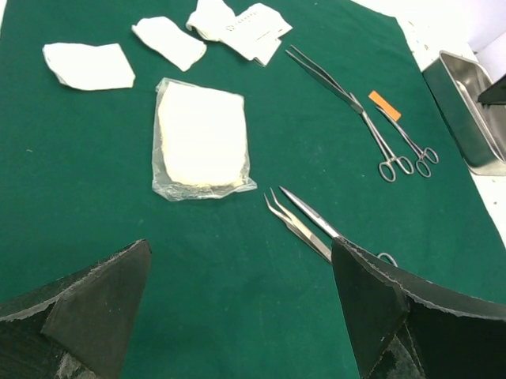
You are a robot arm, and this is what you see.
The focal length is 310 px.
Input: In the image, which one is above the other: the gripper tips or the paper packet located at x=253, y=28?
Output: the paper packet located at x=253, y=28
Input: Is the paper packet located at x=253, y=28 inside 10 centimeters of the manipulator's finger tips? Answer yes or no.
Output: no
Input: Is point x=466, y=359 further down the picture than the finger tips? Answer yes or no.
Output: yes
